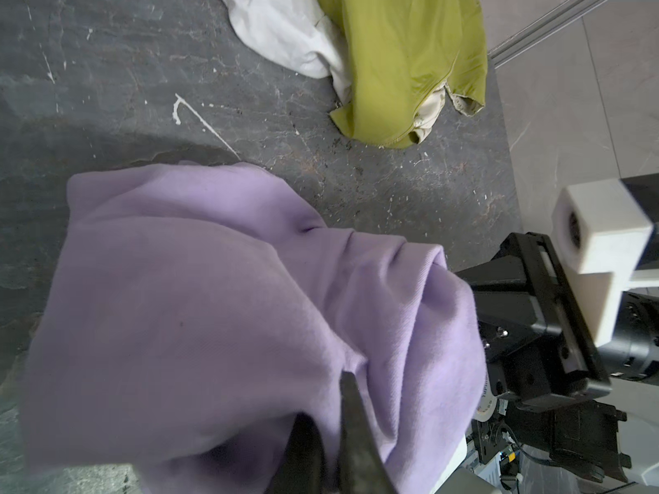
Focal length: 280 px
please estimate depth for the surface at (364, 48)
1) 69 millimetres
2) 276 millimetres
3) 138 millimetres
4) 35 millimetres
2

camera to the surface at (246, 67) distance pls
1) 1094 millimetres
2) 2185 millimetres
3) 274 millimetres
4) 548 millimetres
3

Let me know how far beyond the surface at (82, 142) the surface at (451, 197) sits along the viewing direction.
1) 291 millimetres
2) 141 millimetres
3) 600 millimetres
1

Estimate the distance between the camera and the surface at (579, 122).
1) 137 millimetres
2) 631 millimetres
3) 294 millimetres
2

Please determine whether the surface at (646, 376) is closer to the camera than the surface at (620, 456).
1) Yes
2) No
1

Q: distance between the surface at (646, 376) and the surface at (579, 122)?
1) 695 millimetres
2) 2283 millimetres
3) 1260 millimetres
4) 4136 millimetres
1

